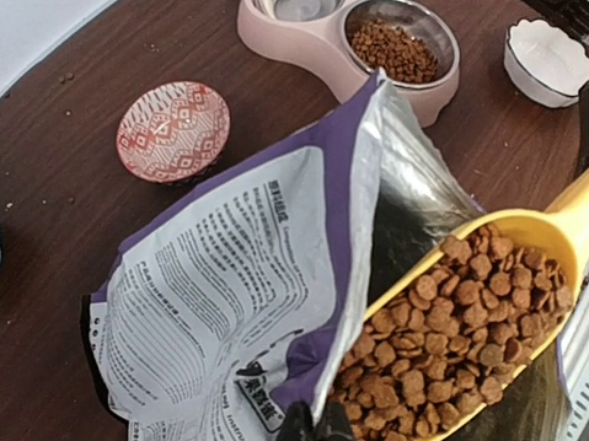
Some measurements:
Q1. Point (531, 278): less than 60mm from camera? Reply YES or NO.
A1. NO

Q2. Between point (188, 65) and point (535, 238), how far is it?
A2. Approximately 461mm

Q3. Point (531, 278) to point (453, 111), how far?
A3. Approximately 370mm

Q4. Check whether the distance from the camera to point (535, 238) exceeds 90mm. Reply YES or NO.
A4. YES

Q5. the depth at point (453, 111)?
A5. Approximately 454mm

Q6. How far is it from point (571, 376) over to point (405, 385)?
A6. Approximately 343mm

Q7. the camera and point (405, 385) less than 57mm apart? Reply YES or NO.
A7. NO

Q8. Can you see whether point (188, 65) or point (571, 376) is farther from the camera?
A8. Point (188, 65)

